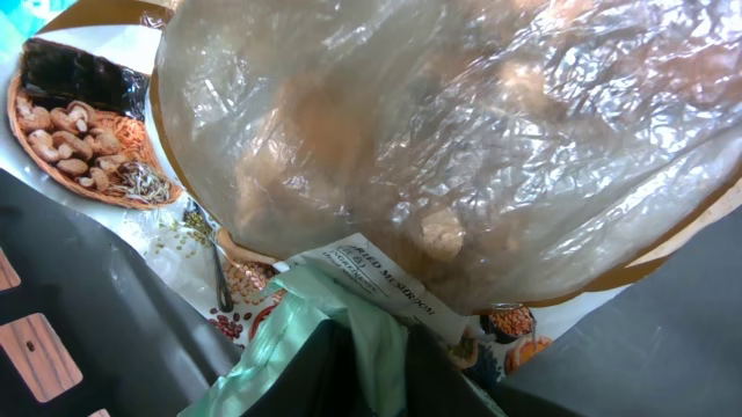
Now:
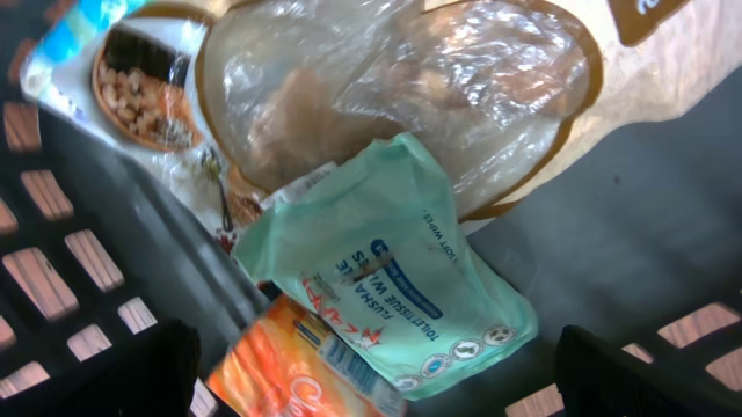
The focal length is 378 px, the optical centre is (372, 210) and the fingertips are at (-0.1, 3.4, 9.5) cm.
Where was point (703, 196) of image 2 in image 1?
out of view
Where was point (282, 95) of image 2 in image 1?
[272, 123]
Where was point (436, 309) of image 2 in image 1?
out of view
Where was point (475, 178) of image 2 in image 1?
[600, 229]
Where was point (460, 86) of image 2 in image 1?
[583, 86]
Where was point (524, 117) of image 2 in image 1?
[712, 133]
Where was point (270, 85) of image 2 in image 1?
[253, 109]
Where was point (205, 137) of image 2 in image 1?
[181, 187]
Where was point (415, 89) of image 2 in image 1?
[497, 97]
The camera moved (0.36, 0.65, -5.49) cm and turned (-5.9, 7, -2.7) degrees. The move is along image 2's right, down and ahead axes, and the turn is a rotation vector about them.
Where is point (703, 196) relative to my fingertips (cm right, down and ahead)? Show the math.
Match in image 1: out of view, so can't triangulate
Depth by eye ≈ 16.4 cm
Right of the camera ≈ 14.6 cm
Down from the camera ≈ -0.6 cm
Offset = (right, down, depth) - fingertips = (14.6, -0.6, 16.4) - (-0.1, 3.4, 9.5) = (14.7, -4.0, 6.9) cm
Between the fingers? no
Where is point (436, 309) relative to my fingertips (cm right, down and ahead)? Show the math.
Match in image 1: out of view, so can't triangulate
Depth by eye ≈ 12.9 cm
Right of the camera = (x - centre x) × depth / focal length = (436 - 372) × 12.9 / 378 = 2.2 cm
Down from the camera = (y - centre y) × depth / focal length = (309 - 210) × 12.9 / 378 = 3.4 cm
Offset = (right, down, depth) - fingertips = (2.2, 3.4, 12.9) - (-0.1, 3.4, 9.5) = (2.3, 0.0, 3.4) cm
Between the fingers? no
